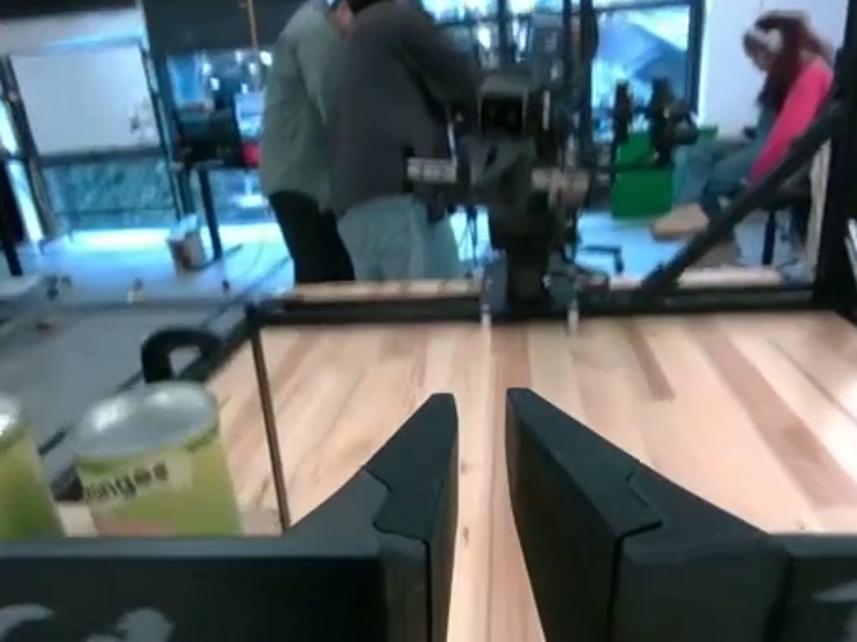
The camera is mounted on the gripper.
- the silver-topped green-labelled can @ (150, 463) lateral side relative to the gripper: Left.
- the silver-topped green-labelled can @ (150, 463) approach depth from the gripper tips: 12.6 cm.
- required vertical fingertip shift to the silver-topped green-labelled can @ (150, 463), wrist frame: Down: 9.5 cm.
